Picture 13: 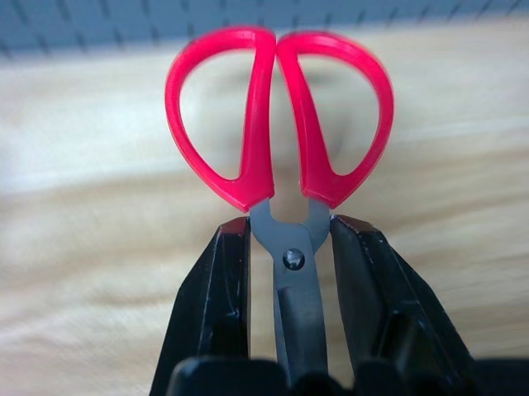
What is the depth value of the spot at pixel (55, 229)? 173 millimetres
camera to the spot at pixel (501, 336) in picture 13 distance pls 151 millimetres
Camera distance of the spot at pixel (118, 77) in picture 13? 222 millimetres
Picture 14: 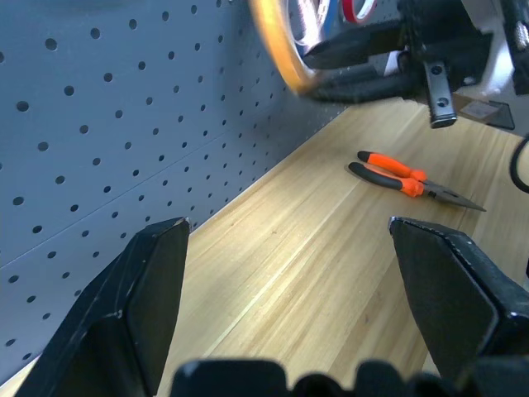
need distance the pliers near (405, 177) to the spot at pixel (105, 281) 417 millimetres
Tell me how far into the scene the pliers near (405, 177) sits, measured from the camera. 420 millimetres
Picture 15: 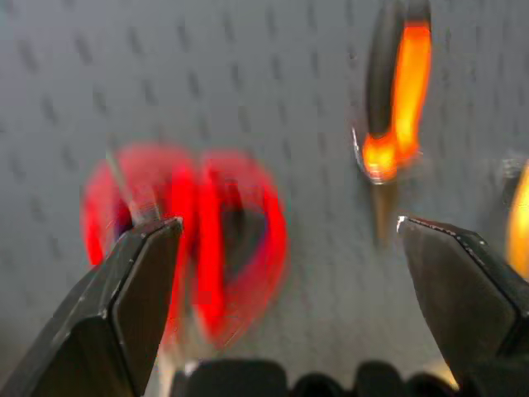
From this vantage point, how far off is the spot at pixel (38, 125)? 157 millimetres
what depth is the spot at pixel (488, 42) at 212 millimetres
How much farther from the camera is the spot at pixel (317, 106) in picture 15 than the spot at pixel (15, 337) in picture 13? 41 millimetres
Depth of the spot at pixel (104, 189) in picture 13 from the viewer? 183 millimetres
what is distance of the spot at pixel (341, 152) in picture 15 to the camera 206 millimetres
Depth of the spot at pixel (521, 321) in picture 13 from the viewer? 154 millimetres
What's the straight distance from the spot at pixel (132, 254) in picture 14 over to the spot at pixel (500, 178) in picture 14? 508 millimetres
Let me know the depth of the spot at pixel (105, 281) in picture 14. 68 millimetres
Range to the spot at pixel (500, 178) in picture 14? 437 millimetres
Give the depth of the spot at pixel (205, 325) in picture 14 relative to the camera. 268 millimetres
